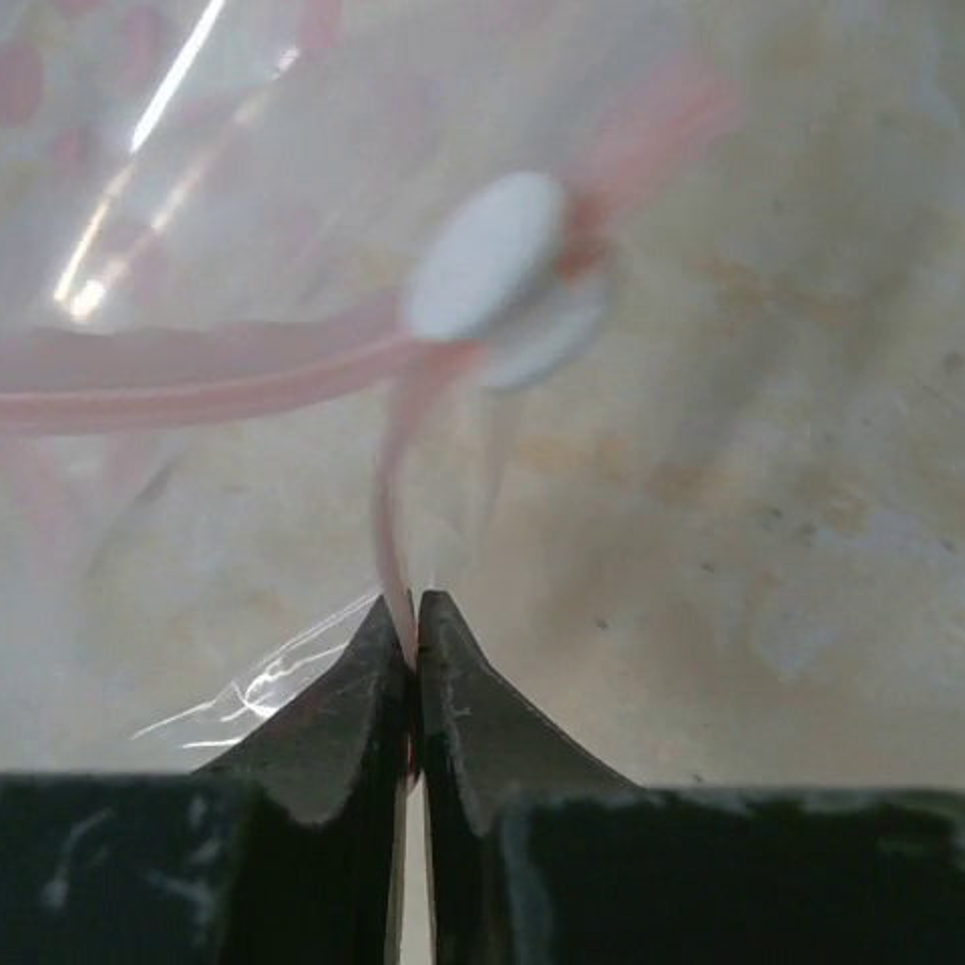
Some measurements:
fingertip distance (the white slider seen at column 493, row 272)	0.080 m.
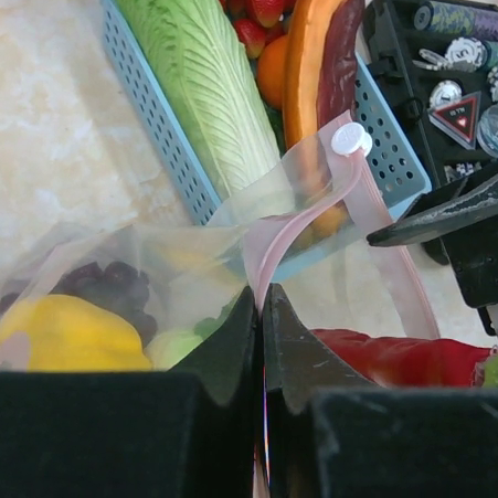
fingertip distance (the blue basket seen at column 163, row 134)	0.292 m.
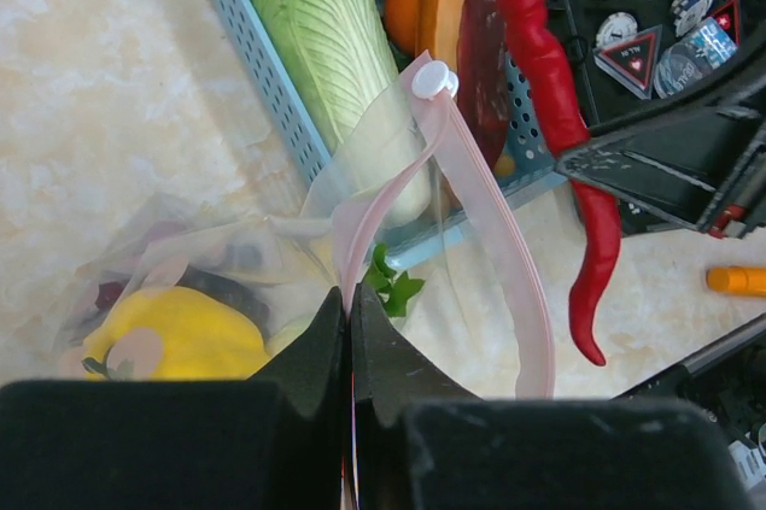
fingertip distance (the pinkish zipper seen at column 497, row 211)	0.076 m.
